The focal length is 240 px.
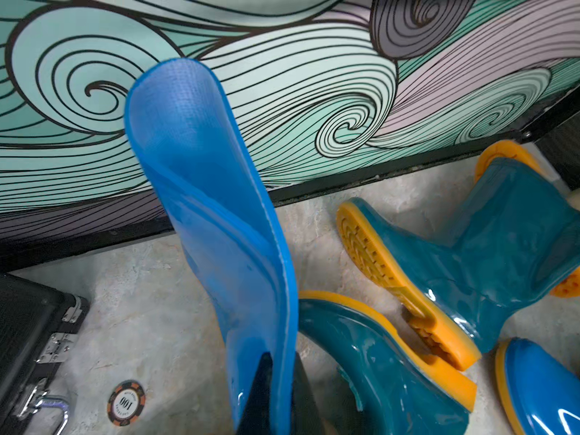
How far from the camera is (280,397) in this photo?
0.07 metres

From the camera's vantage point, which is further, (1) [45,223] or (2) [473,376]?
(2) [473,376]

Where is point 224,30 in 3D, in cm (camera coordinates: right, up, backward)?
(-5.5, 14.5, -20.3)

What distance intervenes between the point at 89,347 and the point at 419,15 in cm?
51.0

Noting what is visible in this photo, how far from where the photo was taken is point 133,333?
30.0cm

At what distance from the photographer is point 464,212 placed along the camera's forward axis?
35.9cm

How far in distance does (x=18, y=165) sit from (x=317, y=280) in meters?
0.36

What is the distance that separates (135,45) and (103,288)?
11.08 inches

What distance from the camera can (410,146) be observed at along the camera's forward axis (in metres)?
0.47

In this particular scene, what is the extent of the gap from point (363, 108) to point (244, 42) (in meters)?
0.19

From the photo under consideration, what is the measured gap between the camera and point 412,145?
0.47 m

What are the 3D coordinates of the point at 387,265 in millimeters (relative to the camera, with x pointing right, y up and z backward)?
(116, -54, -295)

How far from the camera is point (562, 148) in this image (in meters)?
0.53

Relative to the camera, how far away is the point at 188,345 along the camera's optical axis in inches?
11.98

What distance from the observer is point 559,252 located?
0.33 metres

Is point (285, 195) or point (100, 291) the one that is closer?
point (100, 291)

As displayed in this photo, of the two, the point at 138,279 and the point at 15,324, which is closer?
the point at 15,324
